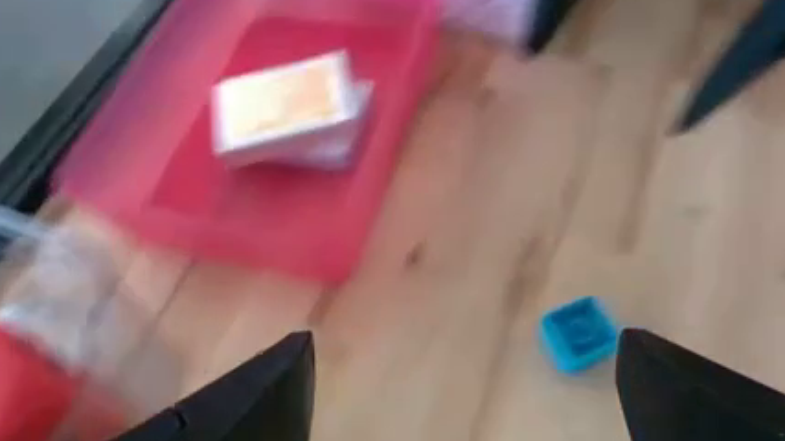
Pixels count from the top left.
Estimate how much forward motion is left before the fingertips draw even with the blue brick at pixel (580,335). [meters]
about 0.192 m
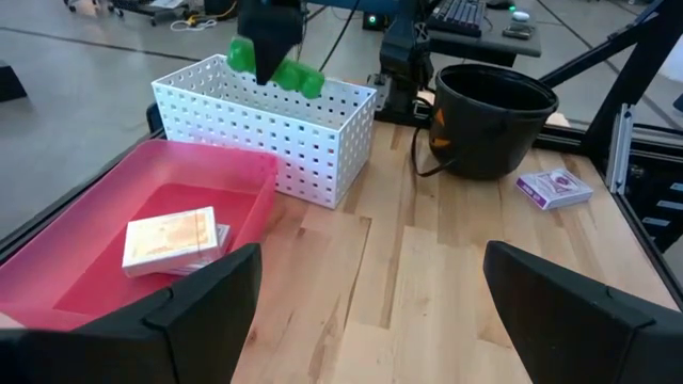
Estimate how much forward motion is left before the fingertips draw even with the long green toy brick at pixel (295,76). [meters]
about 0.373 m
